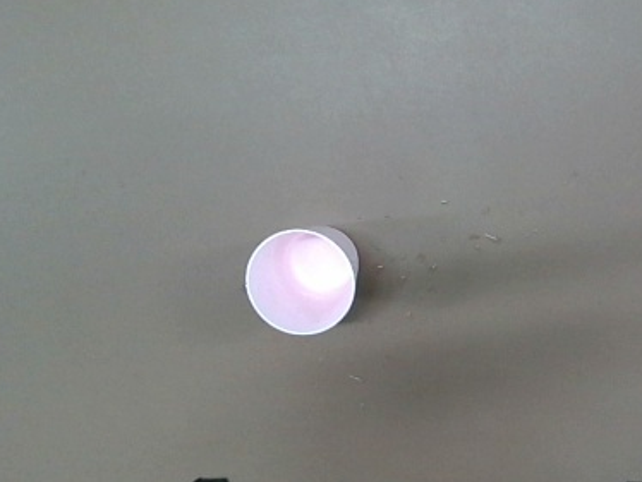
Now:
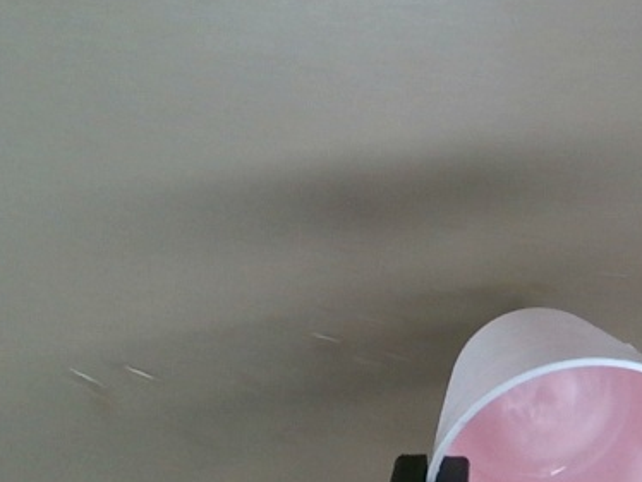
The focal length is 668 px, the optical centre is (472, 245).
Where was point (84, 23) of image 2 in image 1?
[255, 99]
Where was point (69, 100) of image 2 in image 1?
[245, 136]
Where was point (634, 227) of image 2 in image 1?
[534, 201]
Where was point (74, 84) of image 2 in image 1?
[248, 129]
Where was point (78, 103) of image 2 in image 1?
[249, 138]
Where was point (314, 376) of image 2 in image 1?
[362, 283]
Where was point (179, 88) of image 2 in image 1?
[298, 130]
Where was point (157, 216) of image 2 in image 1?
[284, 195]
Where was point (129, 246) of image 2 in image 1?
[270, 210]
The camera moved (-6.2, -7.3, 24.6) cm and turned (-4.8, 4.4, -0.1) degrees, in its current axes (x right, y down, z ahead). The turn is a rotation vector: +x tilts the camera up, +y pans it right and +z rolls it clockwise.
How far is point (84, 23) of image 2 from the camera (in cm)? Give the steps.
Same point in image 1: (255, 99)
Lens distortion: small
Without the rotation = (255, 99) rotated by (4.8, -4.4, 0.1) degrees = (191, 33)
Parallax in x = 191 - 84 = 107 px
Pixels from centre = 191 - 472 = -281 px
Depth = (focal length · move right - pixels from centre · move ahead) / parallax = (668 · (-6.2) - (-281) · 24.6) / 107 = (-4141.6 - (-6912.6)) / 107 = 2771 / 107 = 25.9 cm
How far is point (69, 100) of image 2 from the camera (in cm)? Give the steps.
Same point in image 1: (245, 136)
Lens distortion: small
Without the rotation = (245, 136) rotated by (4.8, -4.4, 0.1) degrees = (182, 73)
Parallax in x = 182 - 69 = 113 px
Pixels from centre = 182 - 472 = -290 px
Depth = (focal length · move right - pixels from centre · move ahead) / parallax = (668 · (-6.2) - (-290) · 24.6) / 113 = (-4141.6 - (-7134)) / 113 = 2992.4 / 113 = 26.5 cm
